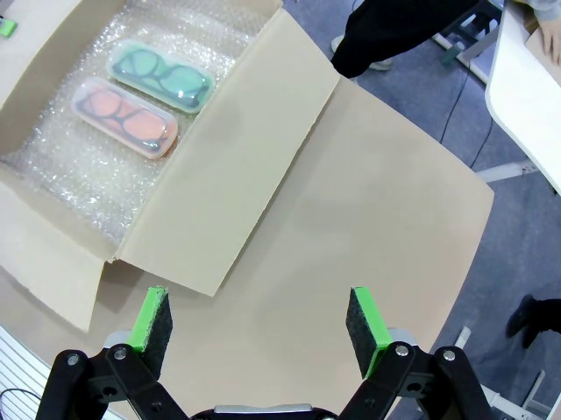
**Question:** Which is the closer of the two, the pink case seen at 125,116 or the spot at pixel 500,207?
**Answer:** the pink case seen at 125,116

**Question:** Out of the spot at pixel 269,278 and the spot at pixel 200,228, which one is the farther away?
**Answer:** the spot at pixel 269,278

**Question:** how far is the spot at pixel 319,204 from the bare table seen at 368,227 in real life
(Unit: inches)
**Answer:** 3.0 inches

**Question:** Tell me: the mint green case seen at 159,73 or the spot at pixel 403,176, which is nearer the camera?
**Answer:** the mint green case seen at 159,73

